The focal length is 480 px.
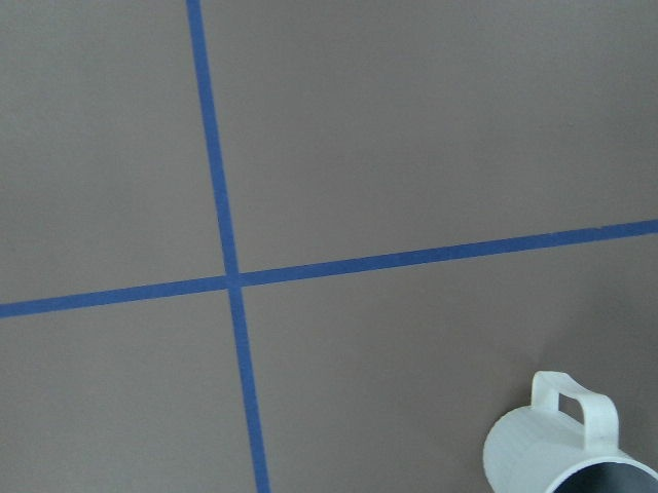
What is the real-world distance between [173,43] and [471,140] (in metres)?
0.228

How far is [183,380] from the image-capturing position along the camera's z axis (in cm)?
35.0

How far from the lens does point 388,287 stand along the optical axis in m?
0.348

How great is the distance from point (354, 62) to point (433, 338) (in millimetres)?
209

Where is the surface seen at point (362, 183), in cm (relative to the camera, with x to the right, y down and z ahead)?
(2.4, -4.8, 34.7)

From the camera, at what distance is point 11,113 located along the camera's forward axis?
350 millimetres

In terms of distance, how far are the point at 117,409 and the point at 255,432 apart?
0.338ft

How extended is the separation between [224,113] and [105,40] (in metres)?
0.103

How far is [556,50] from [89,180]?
1.156 feet

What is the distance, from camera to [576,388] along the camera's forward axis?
297mm

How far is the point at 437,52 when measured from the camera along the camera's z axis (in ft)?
1.135

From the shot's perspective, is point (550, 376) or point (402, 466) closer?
point (550, 376)

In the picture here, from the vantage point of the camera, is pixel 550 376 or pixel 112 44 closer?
pixel 550 376

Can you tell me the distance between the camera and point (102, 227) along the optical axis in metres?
0.350

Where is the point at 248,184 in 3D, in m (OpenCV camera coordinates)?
(-0.059, -0.047, 0.348)

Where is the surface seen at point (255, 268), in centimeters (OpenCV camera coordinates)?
(-5.4, 1.4, 34.9)

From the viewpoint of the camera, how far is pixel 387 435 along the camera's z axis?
0.348 meters

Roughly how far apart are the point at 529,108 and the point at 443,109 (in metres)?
0.062

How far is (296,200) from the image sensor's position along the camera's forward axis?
1.142ft

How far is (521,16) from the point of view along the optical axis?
34.5 centimetres

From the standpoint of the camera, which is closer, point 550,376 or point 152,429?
point 550,376
